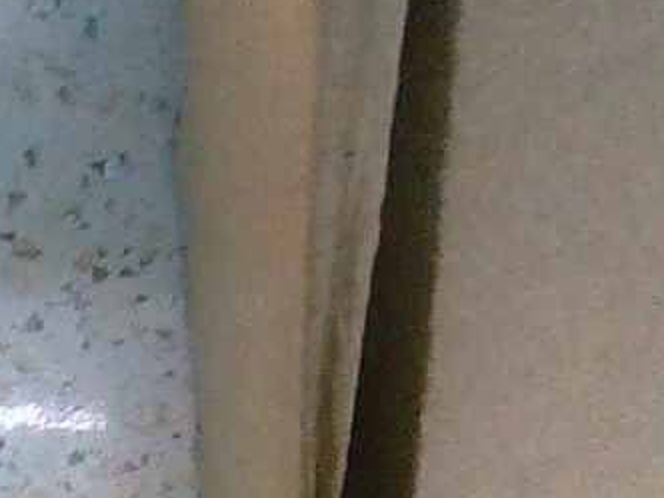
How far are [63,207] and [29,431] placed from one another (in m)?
0.036

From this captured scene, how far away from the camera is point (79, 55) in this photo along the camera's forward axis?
10.1cm

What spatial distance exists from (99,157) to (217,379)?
3.5 centimetres

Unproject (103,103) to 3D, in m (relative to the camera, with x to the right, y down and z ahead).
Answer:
(-0.031, -0.019, 0.104)

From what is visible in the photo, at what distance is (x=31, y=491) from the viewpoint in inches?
4.74

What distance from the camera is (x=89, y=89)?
0.103 meters

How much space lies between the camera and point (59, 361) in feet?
0.376

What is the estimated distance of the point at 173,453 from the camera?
13.1cm

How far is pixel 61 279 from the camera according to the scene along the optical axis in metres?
0.110

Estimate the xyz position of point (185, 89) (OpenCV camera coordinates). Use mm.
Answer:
(-20, -21, 106)

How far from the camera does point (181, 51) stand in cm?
10.6

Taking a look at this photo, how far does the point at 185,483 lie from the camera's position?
0.135 meters

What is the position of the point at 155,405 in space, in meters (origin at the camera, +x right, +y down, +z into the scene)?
(-0.029, 0.026, 0.126)

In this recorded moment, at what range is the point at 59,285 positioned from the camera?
0.110m
